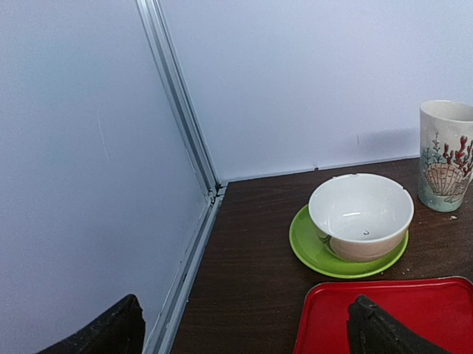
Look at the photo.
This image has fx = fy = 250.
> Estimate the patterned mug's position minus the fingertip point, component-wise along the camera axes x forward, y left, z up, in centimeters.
[11.7, -22.9, 12.6]
